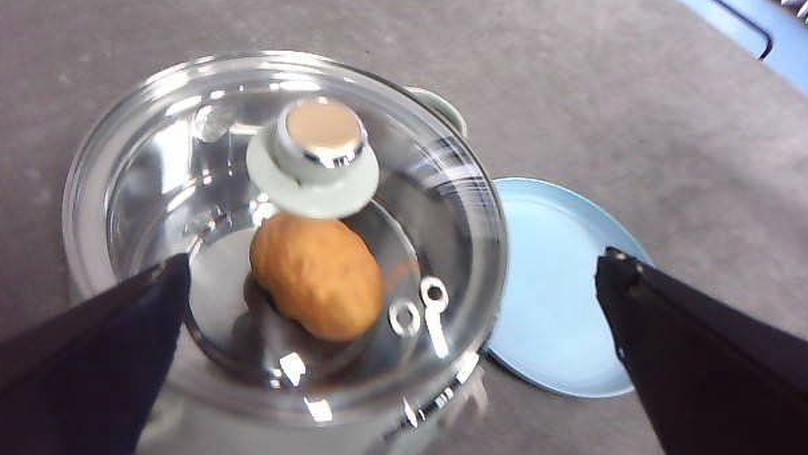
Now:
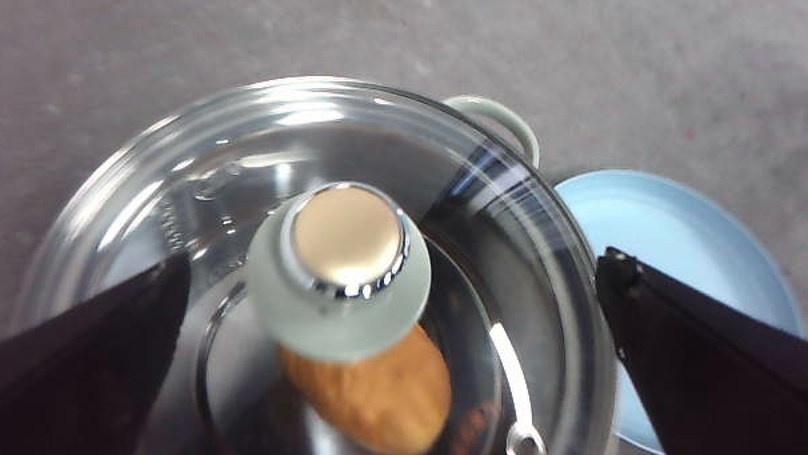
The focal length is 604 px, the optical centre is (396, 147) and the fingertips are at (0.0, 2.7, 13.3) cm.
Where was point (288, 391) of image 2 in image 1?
[253, 297]
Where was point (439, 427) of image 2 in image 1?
[373, 314]
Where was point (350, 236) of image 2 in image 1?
[325, 132]
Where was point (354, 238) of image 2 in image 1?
[327, 133]
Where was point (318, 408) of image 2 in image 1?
[276, 303]
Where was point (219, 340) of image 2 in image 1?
[202, 257]
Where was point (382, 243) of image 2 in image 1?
[345, 139]
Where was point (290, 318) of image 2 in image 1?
[278, 187]
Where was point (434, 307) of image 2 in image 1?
[373, 244]
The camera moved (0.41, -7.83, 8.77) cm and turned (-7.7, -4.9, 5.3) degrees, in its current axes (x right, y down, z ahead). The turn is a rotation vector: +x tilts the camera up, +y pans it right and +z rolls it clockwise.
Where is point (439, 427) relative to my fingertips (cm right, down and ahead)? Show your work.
In image 1: (373, 314)
Lens distortion: small
Without the rotation = (373, 314) rotated by (7.7, 4.9, -5.3) degrees = (436, 228)
Shift in y = 228 - 427 = -199 px
Pixels from centre = 228 - 147 = 81 px
Depth = (focal length × move down - pixels from centre × move ahead) / shift = (604 × (-7.83) - 81 × 8.77) / (-199) = (-4729.32 - 710.37) / (-199) = -5439.69 / (-199) = 27.3 cm
Right of the camera = (x - centre x) × depth / focal length = (439 - 396) × 27.3 / 604 = 1.9 cm
Down from the camera = (y - centre y) × depth / focal length = (427 - 147) × 27.3 / 604 = 12.7 cm
Offset = (right, down, depth) - fingertips = (1.9, 12.7, 27.3) - (0.0, 2.7, 13.3) = (1.9, 10.0, 14.0) cm
Between the fingers? no
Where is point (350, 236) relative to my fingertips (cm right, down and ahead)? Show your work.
In image 1: (325, 132)
Lens distortion: small
Without the rotation = (325, 132) rotated by (7.7, 4.9, -5.3) degrees = (372, 55)
Shift in y = 55 - 236 = -181 px
Pixels from centre = 55 - 147 = -92 px
Depth = (focal length × move down - pixels from centre × move ahead) / shift = (604 × (-7.83) - (-92) × 8.77) / (-181) = (-4729.32 - (-806.84)) / (-181) = -3922.48 / (-181) = 21.7 cm
Right of the camera = (x - centre x) × depth / focal length = (350 - 396) × 21.7 / 604 = -1.7 cm
Down from the camera = (y - centre y) × depth / focal length = (236 - 147) × 21.7 / 604 = 3.2 cm
Offset = (right, down, depth) - fingertips = (-1.7, 3.2, 21.7) - (0.0, 2.7, 13.3) = (-1.7, 0.5, 8.4) cm
Between the fingers? no
